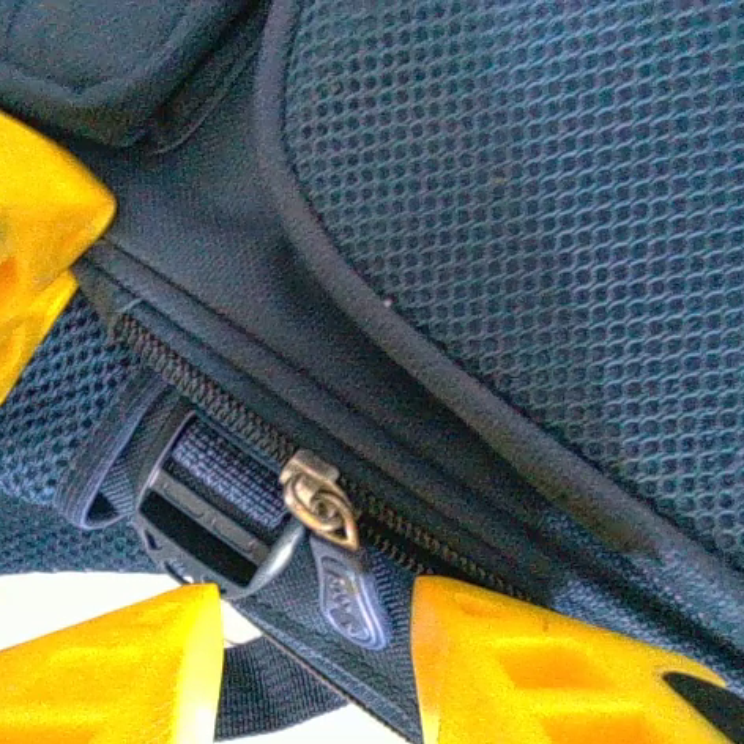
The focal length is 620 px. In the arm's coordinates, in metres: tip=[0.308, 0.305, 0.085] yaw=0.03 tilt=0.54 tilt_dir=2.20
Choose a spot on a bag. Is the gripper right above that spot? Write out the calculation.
Bag: pixel (475, 252)
Spot straight below the gripper: (326, 602)
Offset right in the picture ≈ 0.025 m
Offset up in the picture ≈ 0.051 m
Picture right, in the arm's axes = (cos(yaw), sin(yaw)) = (cos(0.03), sin(0.03)) = (1.000, 0.030)
Picture up, in the arm's axes = (-sin(yaw), cos(yaw)) = (-0.030, 1.000)
Move = offset right × picture right + offset up × picture up = 0.025 × (1.000, 0.030) + 0.051 × (-0.030, 1.000) = (0.023, 0.052) m
New position = tip + move = (0.308, 0.305) + (0.023, 0.052) = (0.331, 0.357) m
Length of the move = √(0.023² + 0.052²) = 0.057 m
Lined up (within 0.02 m)? 0.057 ≥ 0.02, so no
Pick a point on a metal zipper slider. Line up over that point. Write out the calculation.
Metal zipper slider: pixel (317, 500)
Spot straight below the gripper: (326, 602)
Offset right in the picture ≈ 0.001 m
Offset up in the picture ≈ 0.017 m
Picture right, in the arm's axes = (cos(yaw), sin(yaw)) = (cos(0.03), sin(0.03)) = (1.000, 0.030)
Picture up, in the arm's axes = (-sin(yaw), cos(yaw)) = (-0.030, 1.000)
Move = offset right × picture right + offset up × picture up = 0.001 × (1.000, 0.030) + 0.017 × (-0.030, 1.000) = (0.000, 0.017) m
New position = tip + move = (0.308, 0.305) + (0.000, 0.017) = (0.308, 0.322) m
Length of the move = √(0.000² + 0.017²) = 0.017 m
Lined up before the move (within 0.02 m)? 0.017 < 0.02, so yes
